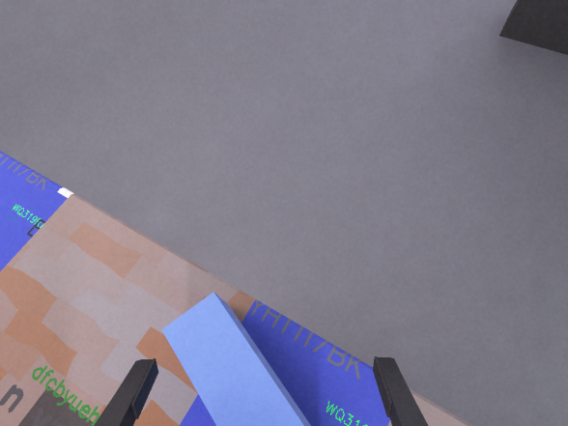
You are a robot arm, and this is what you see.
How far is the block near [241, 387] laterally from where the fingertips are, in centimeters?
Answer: 1.4 centimeters left
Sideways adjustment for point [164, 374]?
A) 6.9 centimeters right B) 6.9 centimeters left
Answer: B) 6.9 centimeters left
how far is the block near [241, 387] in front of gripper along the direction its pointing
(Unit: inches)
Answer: 0.6 inches
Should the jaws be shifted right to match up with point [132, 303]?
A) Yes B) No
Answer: B) No
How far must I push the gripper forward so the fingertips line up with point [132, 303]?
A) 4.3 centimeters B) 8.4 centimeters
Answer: B) 8.4 centimeters
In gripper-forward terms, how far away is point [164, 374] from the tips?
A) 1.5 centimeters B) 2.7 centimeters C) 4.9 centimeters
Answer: C) 4.9 centimeters
